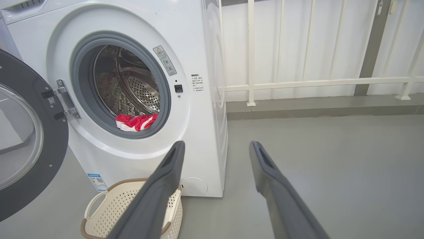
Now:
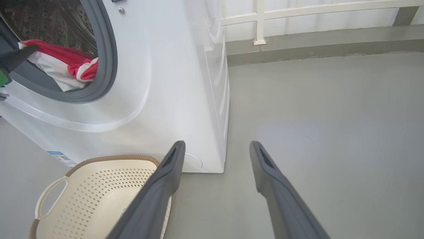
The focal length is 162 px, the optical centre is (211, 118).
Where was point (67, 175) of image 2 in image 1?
[108, 190]
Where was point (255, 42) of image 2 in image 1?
[247, 104]
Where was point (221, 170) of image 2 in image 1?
[221, 195]
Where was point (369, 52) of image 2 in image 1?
[335, 115]
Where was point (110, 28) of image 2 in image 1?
[170, 102]
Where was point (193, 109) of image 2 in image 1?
[206, 147]
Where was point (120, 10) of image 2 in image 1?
[178, 96]
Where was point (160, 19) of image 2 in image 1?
[198, 102]
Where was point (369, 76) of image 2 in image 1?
[333, 133]
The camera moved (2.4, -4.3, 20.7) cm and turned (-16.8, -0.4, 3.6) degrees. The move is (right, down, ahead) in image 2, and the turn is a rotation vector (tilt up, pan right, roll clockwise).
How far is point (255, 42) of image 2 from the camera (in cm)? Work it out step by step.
Same point in image 1: (247, 104)
Lens distortion: small
Corrected for the turn = (247, 104) rotated by (16.8, 0.4, -3.6) degrees = (248, 51)
Shift in y = 51 - 42 = 9 px, too small to triangulate
Estimated depth ≈ 80.9 cm
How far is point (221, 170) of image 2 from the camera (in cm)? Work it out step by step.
Same point in image 1: (221, 195)
Lens distortion: small
Corrected for the turn = (221, 195) rotated by (16.8, 0.4, -3.6) degrees = (224, 142)
Shift in y = 142 - 170 = -28 px
Pixels from centre = 142 - 118 = 24 px
Depth = (focal length × move down - pixels from centre × move ahead) / shift = (162 × (-4.3) - 24 × 20.7) / (-28) = (-696.6 - 496.8) / (-28) = -1193.4 / (-28) = 42.6 cm
